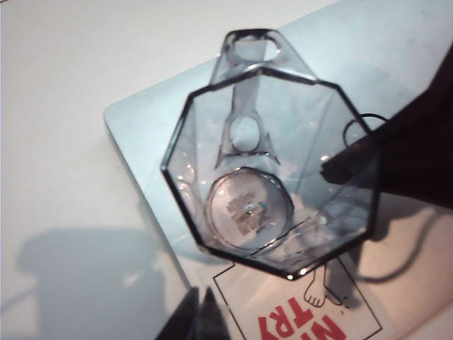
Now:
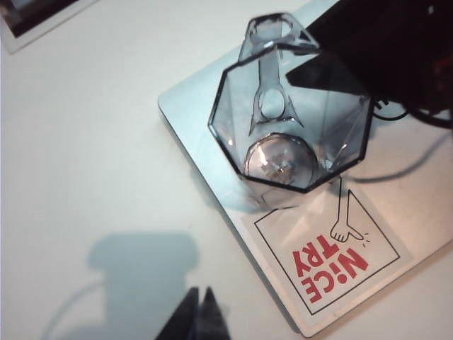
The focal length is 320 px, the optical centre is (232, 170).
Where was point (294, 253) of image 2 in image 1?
[260, 319]
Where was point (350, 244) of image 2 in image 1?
[326, 309]
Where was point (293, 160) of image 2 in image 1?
[265, 202]
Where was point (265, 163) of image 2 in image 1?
[232, 203]
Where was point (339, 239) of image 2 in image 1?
[314, 304]
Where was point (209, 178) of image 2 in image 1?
[160, 216]
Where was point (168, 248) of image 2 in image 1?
[99, 302]
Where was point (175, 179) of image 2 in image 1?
[118, 212]
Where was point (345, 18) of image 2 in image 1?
moved
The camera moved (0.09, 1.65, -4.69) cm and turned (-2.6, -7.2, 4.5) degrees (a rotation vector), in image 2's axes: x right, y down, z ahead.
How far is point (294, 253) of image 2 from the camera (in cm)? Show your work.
Same point in image 1: (260, 319)
Lens distortion: small
Without the rotation = (260, 319) rotated by (2.6, 7.2, -4.5) degrees = (311, 300)
Parallax in y = 300 - 253 = 47 px
Pixels from centre = 300 - 170 = 130 px
Depth = (focal length * move down - pixels from centre * move ahead) / parallax = (320 * 1.65 - 130 * (-4.69)) / 47 = (528 - (-609.7)) / 47 = 1137.7 / 47 = 24.2 cm
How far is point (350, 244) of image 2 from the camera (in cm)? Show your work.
Same point in image 1: (326, 309)
Lens distortion: small
Without the rotation = (326, 309) rotated by (2.6, 7.2, -4.5) degrees = (380, 289)
Parallax in y = 289 - 244 = 45 px
Pixels from centre = 289 - 170 = 119 px
Depth = (focal length * move down - pixels from centre * move ahead) / parallax = (320 * 1.65 - 119 * (-4.69)) / 45 = (528 - (-558.11)) / 45 = 1086.11 / 45 = 24.1 cm
